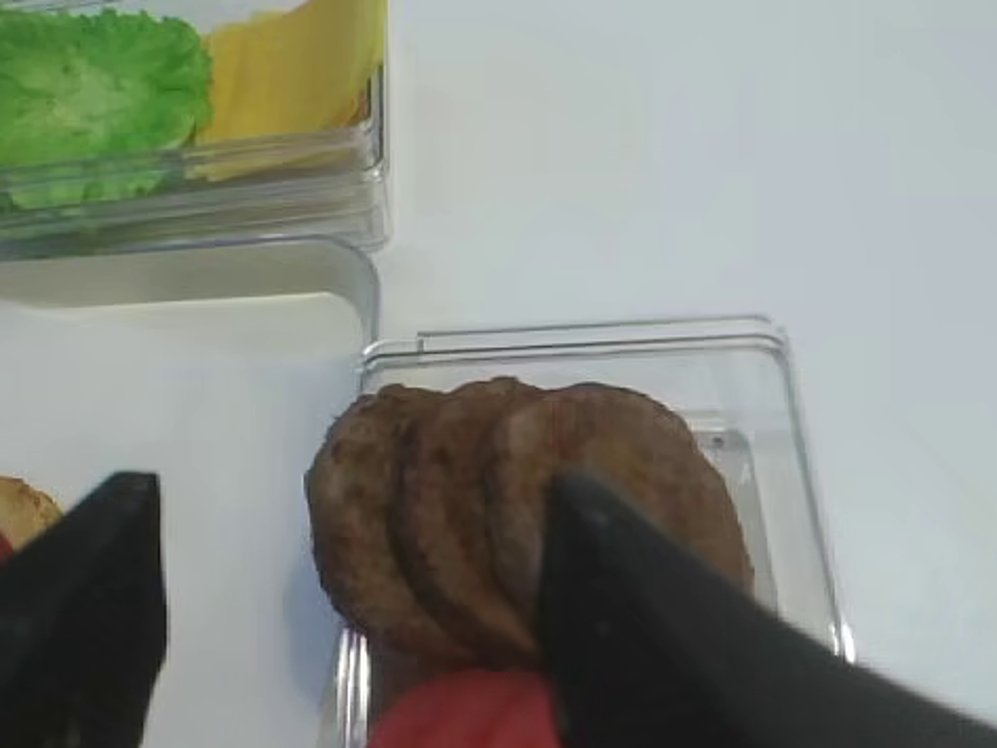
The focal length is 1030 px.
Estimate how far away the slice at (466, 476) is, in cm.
30.2
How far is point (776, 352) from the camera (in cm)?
31.3
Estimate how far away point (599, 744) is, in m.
0.098
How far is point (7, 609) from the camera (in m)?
0.085
